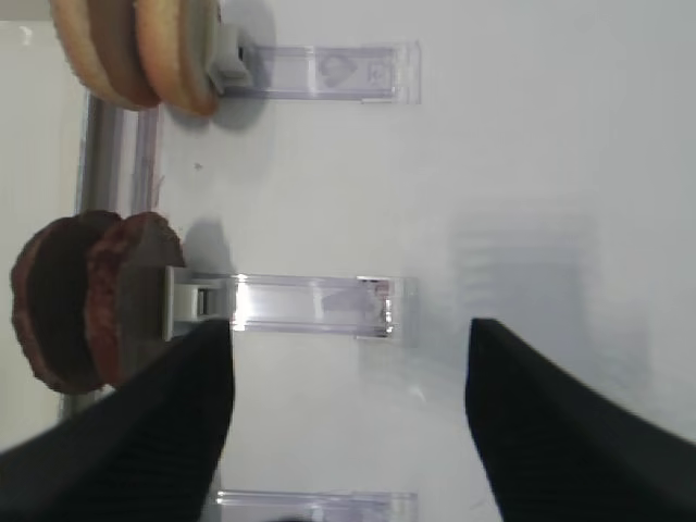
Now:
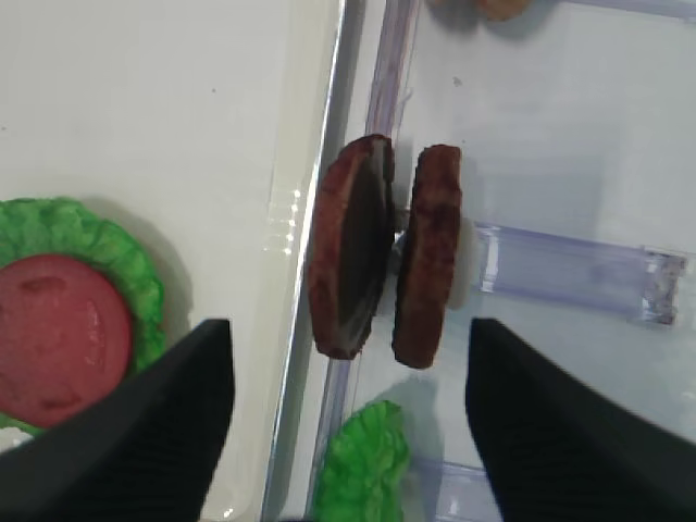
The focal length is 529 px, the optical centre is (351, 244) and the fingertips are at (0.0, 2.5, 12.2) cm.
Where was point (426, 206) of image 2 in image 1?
[94, 254]
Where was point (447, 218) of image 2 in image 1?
[103, 260]
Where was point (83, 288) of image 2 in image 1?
out of view
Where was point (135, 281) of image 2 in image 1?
out of view
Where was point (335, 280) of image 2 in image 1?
[27, 320]
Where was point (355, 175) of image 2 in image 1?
[43, 240]
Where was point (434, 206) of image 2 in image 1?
[97, 253]
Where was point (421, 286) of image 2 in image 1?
[91, 316]
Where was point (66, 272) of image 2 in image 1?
out of view
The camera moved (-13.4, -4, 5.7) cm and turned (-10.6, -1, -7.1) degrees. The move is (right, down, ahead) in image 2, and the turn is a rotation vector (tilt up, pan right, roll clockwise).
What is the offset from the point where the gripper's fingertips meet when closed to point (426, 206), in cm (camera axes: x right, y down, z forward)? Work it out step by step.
Same point in image 1: (94, 254)
Lens distortion: small
With the camera's turn undone = (94, 254) rotated by (10.6, 1, 7.1) degrees = (107, 124)
Parallax in x = 107 - 426 = -319 px
Pixels from centre = 107 - 351 = -244 px
Depth = (focal length * move right - pixels from centre * move ahead) / parallax = (529 * (-13.4) - (-244) * 5.7) / (-319) = (-7088.6 - (-1390.8)) / (-319) = -5697.8 / (-319) = 17.9 cm
Right of the camera = (x - centre x) * depth / focal length = (426 - 351) * 17.9 / 529 = 2.5 cm
Down from the camera = (y - centre y) * depth / focal length = (206 - 244) * 17.9 / 529 = -1.3 cm
Offset = (right, down, depth) - fingertips = (2.5, -1.3, 17.9) - (0.0, 2.5, 12.2) = (2.5, -3.8, 5.7) cm
Would the fingertips close on that exact spot? no
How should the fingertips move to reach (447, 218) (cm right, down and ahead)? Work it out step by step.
Same point in image 1: (103, 260)
Lens distortion: small
With the camera's turn undone = (103, 260) rotated by (10.6, 1, 7.1) degrees = (116, 131)
Parallax in x = 116 - 447 = -331 px
Pixels from centre = 116 - 351 = -235 px
Depth = (focal length * move right - pixels from centre * move ahead) / parallax = (529 * (-13.4) - (-235) * 5.7) / (-331) = (-7088.6 - (-1339.5)) / (-331) = -5749.1 / (-331) = 17.4 cm
Right of the camera = (x - centre x) * depth / focal length = (447 - 351) * 17.4 / 529 = 3.2 cm
Down from the camera = (y - centre y) * depth / focal length = (218 - 244) * 17.4 / 529 = -0.9 cm
Offset = (right, down, depth) - fingertips = (3.2, -0.9, 17.4) - (0.0, 2.5, 12.2) = (3.2, -3.4, 5.2) cm
Would the fingertips close on that exact spot? no
